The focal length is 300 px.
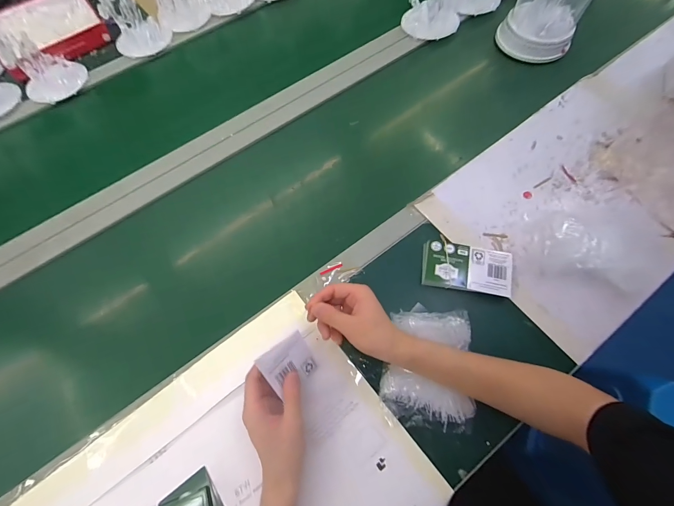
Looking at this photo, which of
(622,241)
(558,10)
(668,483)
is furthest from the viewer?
(558,10)

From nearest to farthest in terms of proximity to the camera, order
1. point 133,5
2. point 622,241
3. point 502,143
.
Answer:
1. point 622,241
2. point 502,143
3. point 133,5

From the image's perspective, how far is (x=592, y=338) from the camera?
0.42 metres

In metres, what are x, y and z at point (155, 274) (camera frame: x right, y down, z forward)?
(-0.664, 0.078, 1.087)

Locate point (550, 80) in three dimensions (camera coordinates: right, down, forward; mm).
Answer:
(449, -364, 627)

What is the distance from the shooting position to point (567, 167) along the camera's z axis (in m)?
0.54

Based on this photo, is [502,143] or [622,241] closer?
[622,241]

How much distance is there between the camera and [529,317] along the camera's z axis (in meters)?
0.45

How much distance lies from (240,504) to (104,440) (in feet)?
0.65

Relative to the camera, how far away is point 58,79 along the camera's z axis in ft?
2.13

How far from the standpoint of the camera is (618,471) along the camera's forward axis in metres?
0.35

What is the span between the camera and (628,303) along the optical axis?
42.3 centimetres

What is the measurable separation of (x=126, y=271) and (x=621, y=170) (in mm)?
1369

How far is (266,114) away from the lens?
24.97 inches

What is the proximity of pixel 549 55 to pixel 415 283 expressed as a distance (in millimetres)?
591

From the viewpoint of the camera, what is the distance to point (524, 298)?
45.6cm

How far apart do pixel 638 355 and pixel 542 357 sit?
1.18m

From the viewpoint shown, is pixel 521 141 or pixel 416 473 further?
pixel 521 141

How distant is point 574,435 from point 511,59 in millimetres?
726

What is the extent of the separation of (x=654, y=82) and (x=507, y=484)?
2.636ft

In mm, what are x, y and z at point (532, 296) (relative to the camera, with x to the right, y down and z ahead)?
(299, 66, 455)

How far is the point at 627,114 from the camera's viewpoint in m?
0.56
